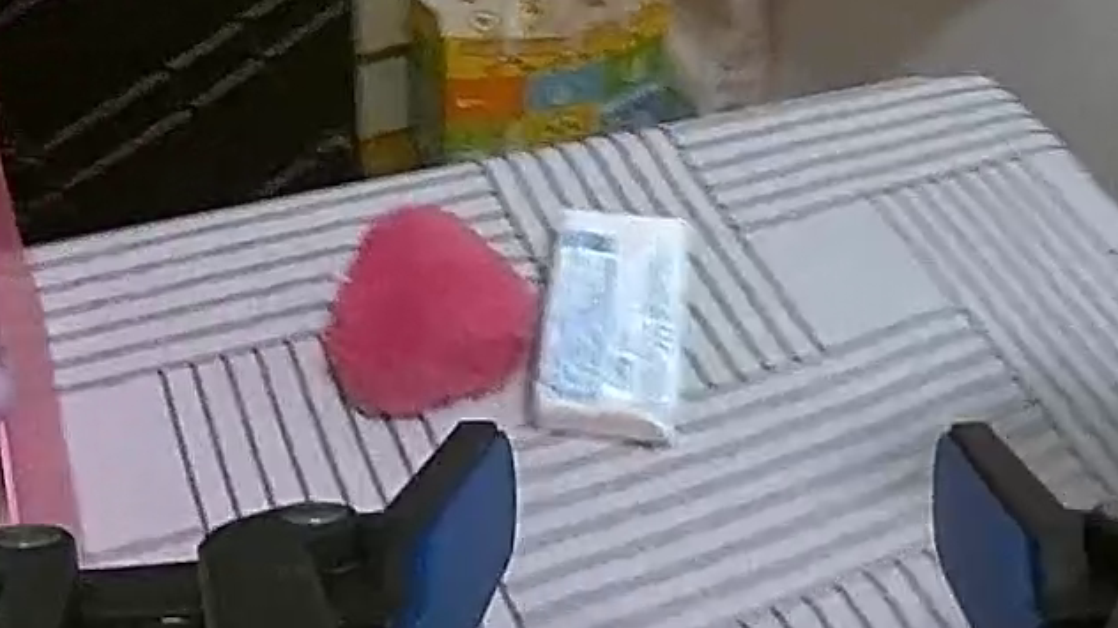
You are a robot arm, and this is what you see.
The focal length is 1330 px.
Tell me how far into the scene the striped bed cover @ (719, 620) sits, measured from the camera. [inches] 13.2 inches.
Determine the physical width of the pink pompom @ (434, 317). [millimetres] 60 millimetres.
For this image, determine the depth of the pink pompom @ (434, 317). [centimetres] 36.0 centimetres.
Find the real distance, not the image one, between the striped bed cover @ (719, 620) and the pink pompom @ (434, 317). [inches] 4.5 inches.
